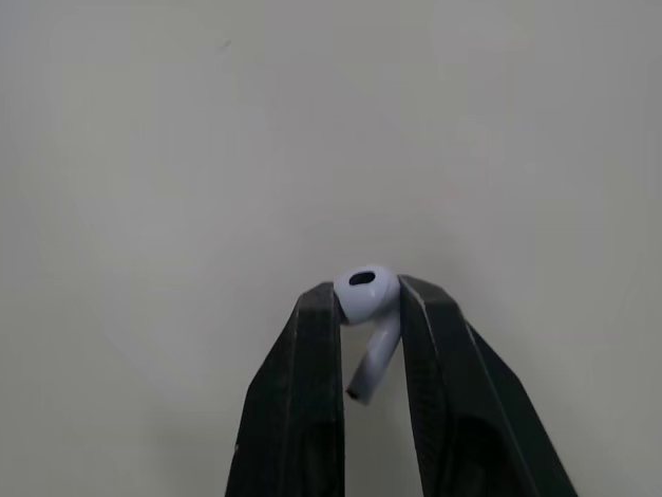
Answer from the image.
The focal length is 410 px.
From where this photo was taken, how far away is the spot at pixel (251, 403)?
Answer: 6.5 centimetres
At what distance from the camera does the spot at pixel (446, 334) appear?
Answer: 7.0 centimetres
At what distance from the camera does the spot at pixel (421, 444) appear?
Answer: 7.2 centimetres
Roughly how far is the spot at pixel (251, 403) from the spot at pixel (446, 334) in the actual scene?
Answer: 3.4 centimetres
